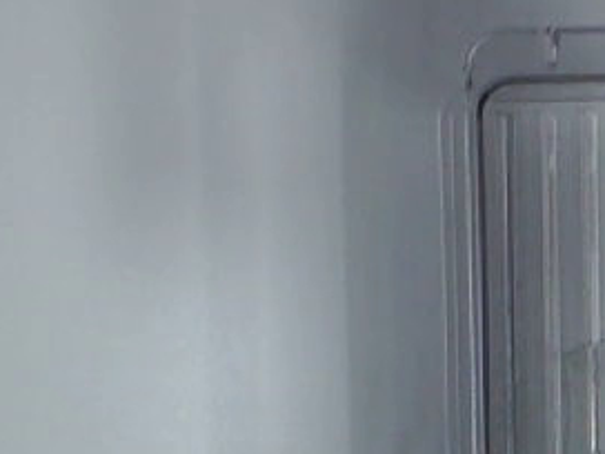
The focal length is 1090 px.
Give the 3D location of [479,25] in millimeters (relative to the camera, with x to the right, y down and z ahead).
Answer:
(47, -54, 290)

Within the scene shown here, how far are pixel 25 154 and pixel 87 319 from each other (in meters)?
0.046

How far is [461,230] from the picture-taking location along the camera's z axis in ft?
0.968

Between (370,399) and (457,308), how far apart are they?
0.111 feet

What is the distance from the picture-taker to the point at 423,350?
298 millimetres

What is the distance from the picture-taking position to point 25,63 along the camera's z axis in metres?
0.290

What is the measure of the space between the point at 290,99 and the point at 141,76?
0.040 meters

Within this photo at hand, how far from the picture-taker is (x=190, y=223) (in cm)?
29.4

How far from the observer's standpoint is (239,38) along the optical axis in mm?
289

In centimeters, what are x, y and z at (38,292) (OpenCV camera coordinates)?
(-6.9, 1.7, 29.6)

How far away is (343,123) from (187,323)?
0.068m

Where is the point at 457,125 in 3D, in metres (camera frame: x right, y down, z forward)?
(0.042, -0.027, 0.292)

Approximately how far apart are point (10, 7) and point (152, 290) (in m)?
0.083

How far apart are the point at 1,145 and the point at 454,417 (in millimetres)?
141

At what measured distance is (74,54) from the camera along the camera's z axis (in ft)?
0.950

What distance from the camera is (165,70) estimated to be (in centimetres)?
29.0

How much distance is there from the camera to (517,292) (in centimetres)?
29.6

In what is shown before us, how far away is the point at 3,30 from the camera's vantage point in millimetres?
289
